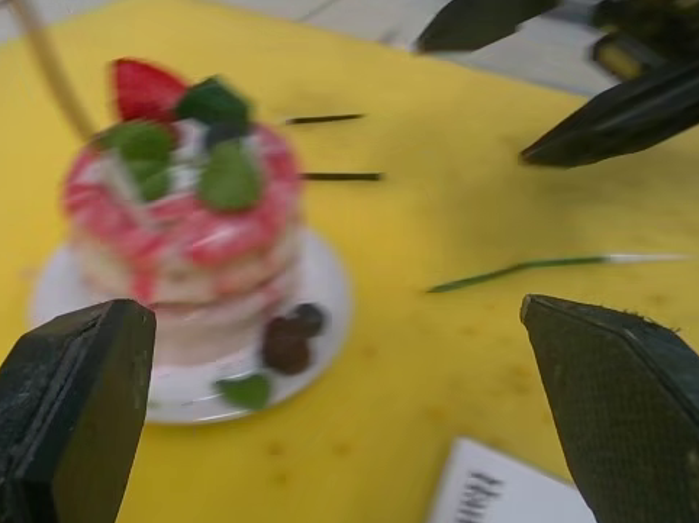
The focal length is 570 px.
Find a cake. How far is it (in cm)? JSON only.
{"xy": [184, 196], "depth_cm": 16.0}
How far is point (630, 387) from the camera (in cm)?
7.1
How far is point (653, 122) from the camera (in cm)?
18.7
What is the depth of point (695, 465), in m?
0.060
